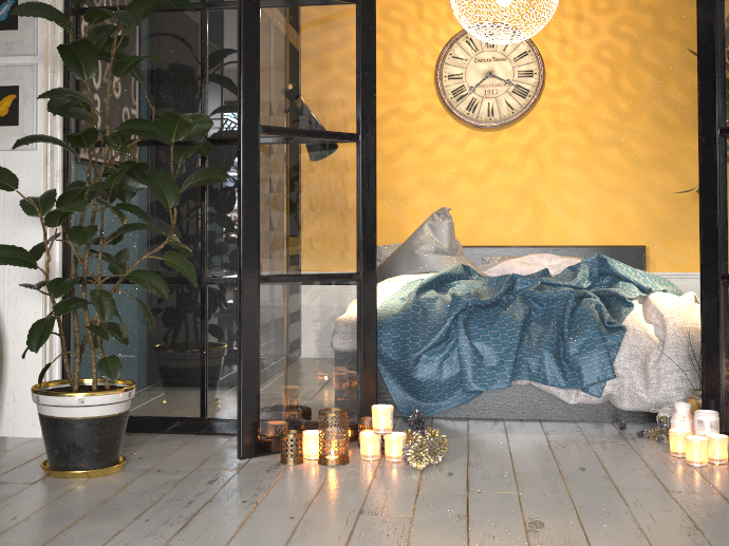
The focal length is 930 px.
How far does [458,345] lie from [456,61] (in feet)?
9.18

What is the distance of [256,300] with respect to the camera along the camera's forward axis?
3419mm

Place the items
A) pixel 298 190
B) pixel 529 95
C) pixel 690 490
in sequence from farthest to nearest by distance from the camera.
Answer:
pixel 529 95 → pixel 298 190 → pixel 690 490

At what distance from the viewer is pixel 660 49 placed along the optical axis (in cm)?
621

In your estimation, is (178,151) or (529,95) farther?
(529,95)

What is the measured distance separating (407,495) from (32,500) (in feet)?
3.81

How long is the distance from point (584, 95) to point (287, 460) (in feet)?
12.7

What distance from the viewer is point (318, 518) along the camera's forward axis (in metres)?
2.73

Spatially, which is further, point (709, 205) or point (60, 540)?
point (709, 205)

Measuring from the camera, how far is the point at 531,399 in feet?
13.9

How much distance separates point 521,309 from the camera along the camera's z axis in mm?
4291

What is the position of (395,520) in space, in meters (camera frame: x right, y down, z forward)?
(0.09, 0.70, 2.73)

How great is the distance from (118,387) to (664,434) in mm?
2136

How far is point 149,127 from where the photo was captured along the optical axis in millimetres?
3372

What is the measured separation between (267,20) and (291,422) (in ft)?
4.96

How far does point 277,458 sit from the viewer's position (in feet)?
11.4

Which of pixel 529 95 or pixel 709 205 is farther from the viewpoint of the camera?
pixel 529 95

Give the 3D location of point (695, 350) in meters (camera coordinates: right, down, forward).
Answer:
(1.40, 0.32, 4.06)

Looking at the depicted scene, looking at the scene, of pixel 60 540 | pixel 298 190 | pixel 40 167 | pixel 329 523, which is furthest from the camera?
pixel 40 167

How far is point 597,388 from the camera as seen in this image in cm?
406

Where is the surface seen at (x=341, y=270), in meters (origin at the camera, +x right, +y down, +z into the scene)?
(-0.09, -0.01, 3.68)

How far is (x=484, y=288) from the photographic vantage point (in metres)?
4.43

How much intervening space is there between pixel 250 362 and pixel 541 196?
11.2ft
